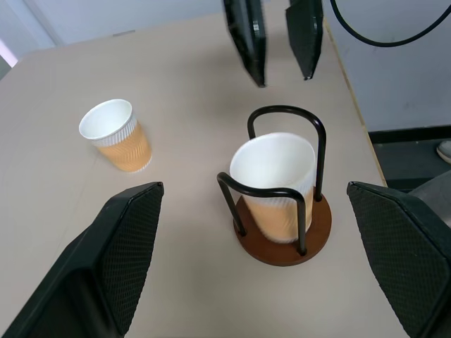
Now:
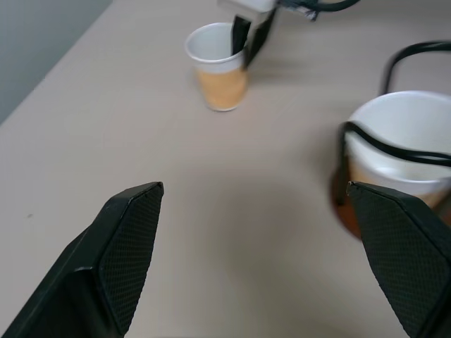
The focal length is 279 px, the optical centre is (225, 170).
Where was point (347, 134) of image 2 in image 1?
[224, 182]
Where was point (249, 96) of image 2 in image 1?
[155, 154]
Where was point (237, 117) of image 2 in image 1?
[147, 175]
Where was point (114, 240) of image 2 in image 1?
on the gripper
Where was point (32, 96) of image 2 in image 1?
out of view
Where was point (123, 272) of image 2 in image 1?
on the gripper
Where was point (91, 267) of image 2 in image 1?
on the gripper
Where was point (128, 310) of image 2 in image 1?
on the gripper
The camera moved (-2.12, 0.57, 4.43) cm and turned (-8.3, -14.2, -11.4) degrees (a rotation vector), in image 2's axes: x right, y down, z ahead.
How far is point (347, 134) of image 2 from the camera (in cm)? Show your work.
Match in image 1: (224, 182)
Lens distortion: small
Without the rotation = (224, 182) rotated by (8.3, 14.2, 11.4) degrees = (296, 148)
Shift in x = 296 - 347 = -51 px
Pixels from centre = 296 - 225 = 71 px
Depth = (focal length * move right - pixels from centre * move ahead) / shift = (279 * (-2.12) - 71 * 4.43) / (-51) = (-591.48 - 314.53) / (-51) = -906.01 / (-51) = 17.8 cm
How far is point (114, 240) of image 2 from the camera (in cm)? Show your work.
Match in image 1: it moves with the camera, so can't triangulate
Depth ~ 6.4 cm
